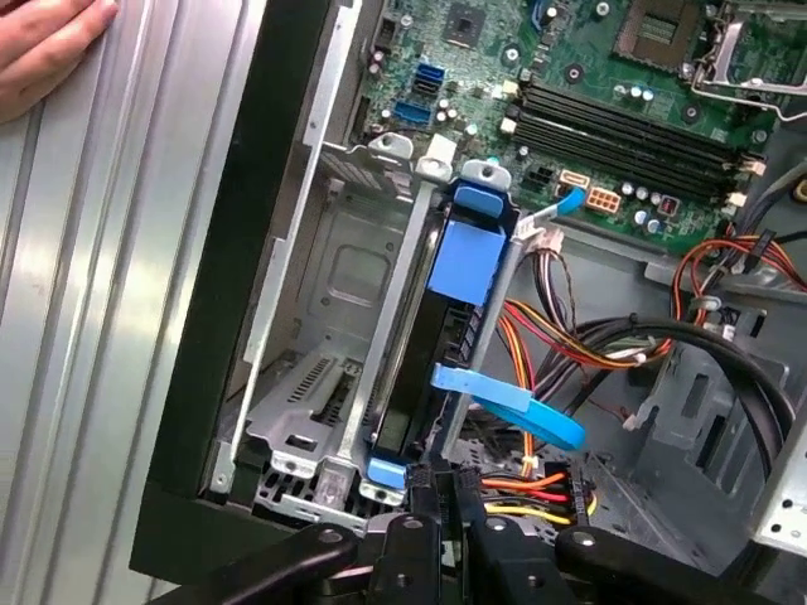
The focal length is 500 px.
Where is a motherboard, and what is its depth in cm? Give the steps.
Position in the image: (570, 93)
Endpoints: (376, 35), (763, 146)
Size in the image = sqrt((763 - 376)^2 + (146 - 35)^2) = 403 px
Physical size ≈ 24.5 cm
Depth = focal length * physical size / size in the image = 500 * 24.5 / 403 = 30.4 cm
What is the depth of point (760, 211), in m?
0.299
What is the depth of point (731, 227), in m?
0.299
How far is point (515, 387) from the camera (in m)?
0.174
